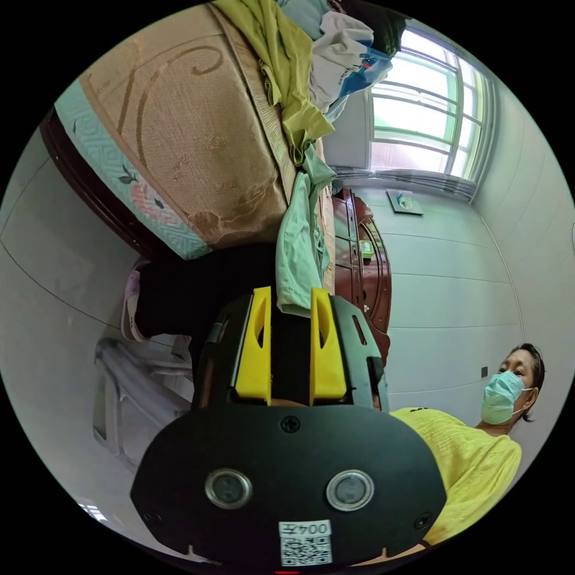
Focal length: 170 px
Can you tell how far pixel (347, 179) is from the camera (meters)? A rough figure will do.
2.85 m
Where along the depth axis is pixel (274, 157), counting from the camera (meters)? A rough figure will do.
0.33 m
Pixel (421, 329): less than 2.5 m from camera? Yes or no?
Yes
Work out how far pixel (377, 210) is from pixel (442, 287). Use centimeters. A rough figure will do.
171 cm
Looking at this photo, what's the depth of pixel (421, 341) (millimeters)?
1611 mm
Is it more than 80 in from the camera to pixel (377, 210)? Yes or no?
Yes
